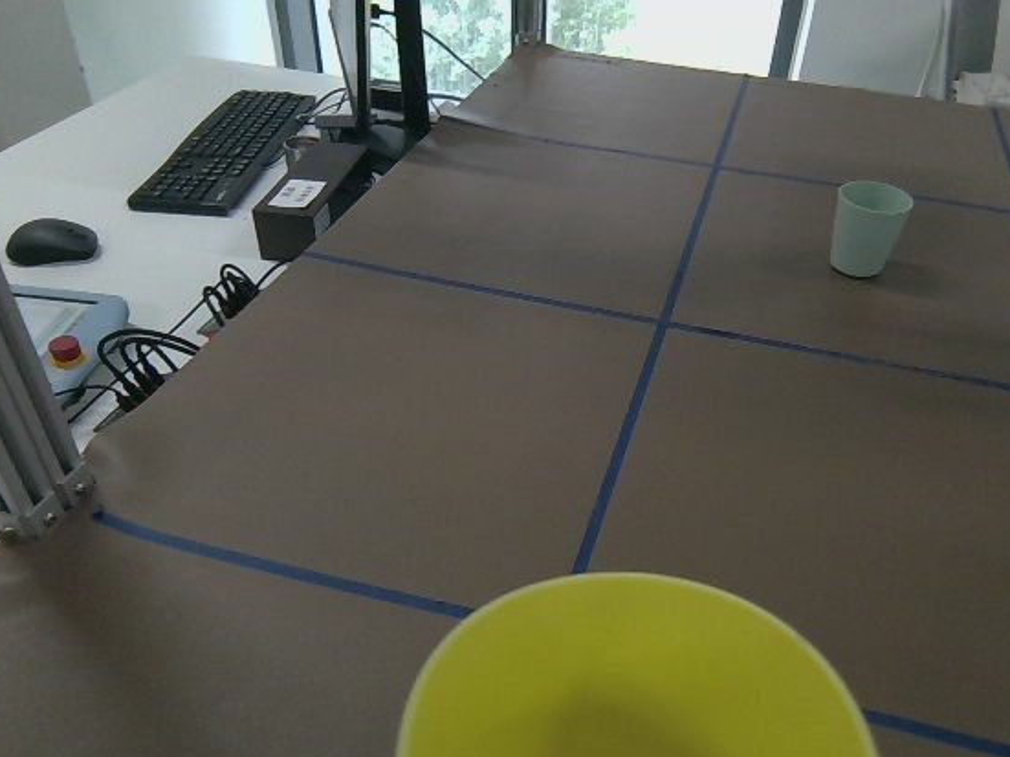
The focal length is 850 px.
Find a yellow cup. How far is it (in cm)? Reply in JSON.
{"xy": [609, 724], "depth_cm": 16.9}
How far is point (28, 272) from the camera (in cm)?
103.4
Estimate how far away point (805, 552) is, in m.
0.63
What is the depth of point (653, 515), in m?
0.65
